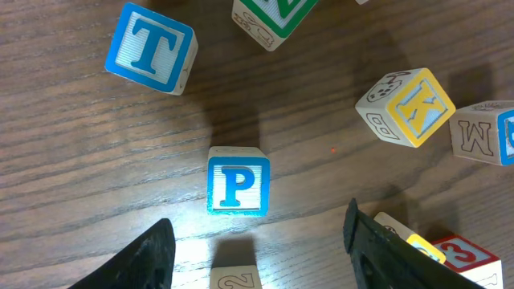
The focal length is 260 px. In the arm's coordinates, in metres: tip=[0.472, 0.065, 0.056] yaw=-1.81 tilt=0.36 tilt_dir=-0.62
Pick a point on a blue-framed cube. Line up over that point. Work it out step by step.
Blue-framed cube: at (238, 168)
Going straight down, the gripper lands at: (245, 210)
Offset right in the image: about -0.004 m
Offset up in the image: about 0.020 m
Image right, in the arm's axes = (cos(yaw), sin(yaw)) = (cos(-1.81), sin(-1.81)) = (-0.237, -0.972)
Image up, in the arm's axes = (-sin(yaw), cos(yaw)) = (0.972, -0.237)
Move = offset right * image right + offset up * image up = -0.004 * (-0.237, -0.972) + 0.020 * (0.972, -0.237) = (0.020, -0.001) m
New position = tip + move = (0.472, 0.065) + (0.020, -0.001) = (0.492, 0.064) m
Length of the move = sqrt(0.020^2 + (-0.001)^2) = 0.02002 m
Lined up before moving (within 0.02 m)? 0.02002 >= 0.02, so no
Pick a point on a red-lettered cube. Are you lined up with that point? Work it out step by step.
Red-lettered cube: at (470, 260)
Going straight down, the gripper lands at: (245, 210)
Offset right in the image: about 0.138 m
Offset up in the image: about -0.042 m
Image right, in the arm's axes = (cos(yaw), sin(yaw)) = (cos(-1.81), sin(-1.81)) = (-0.237, -0.972)
Image up, in the arm's axes = (-sin(yaw), cos(yaw)) = (0.972, -0.237)
Move = offset right * image right + offset up * image up = 0.138 * (-0.237, -0.972) + (-0.042) * (0.972, -0.237) = (-0.074, -0.124) m
New position = tip + move = (0.472, 0.065) + (-0.074, -0.124) = (0.398, -0.059) m
Length of the move = sqrt((-0.074)^2 + (-0.124)^2) = 0.144 m
Lined up (within 0.02 m)? 0.144 >= 0.02, so no
